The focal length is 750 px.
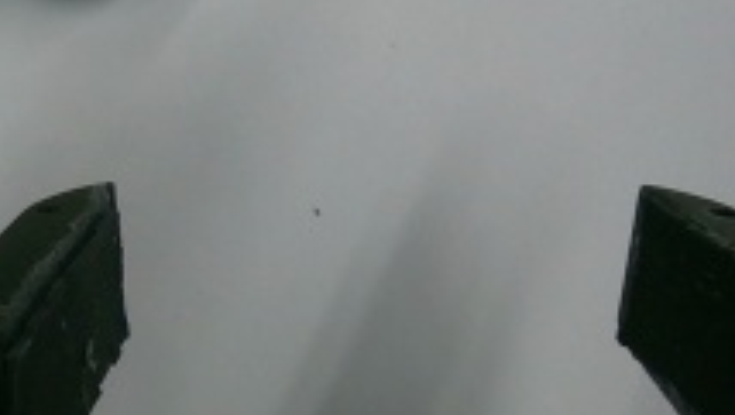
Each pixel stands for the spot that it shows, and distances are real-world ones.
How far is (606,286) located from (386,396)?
54 mm

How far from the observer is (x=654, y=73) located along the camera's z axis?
0.185 metres

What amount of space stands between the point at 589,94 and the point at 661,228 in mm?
96

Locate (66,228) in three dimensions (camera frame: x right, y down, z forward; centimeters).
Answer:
(-3.4, 0.2, 8.1)

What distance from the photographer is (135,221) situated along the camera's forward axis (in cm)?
16.6

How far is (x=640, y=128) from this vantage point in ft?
0.591

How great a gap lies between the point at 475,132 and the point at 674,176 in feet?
0.153

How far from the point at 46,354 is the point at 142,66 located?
117 millimetres

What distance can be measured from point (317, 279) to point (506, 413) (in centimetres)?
4.9

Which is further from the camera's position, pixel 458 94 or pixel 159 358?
pixel 458 94

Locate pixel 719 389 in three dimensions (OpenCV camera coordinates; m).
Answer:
(0.038, 0.020, 0.084)

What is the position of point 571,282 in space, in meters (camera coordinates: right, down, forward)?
(0.044, 0.016, 0.168)

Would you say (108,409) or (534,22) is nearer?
(108,409)

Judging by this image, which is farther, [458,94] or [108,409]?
[458,94]

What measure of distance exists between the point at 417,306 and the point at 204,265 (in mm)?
48

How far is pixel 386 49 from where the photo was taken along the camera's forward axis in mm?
182

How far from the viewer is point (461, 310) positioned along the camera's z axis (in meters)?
0.165

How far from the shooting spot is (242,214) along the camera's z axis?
16.8 centimetres

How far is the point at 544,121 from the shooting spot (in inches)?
7.04

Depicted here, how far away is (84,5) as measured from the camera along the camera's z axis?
180mm

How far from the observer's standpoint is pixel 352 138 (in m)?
0.174
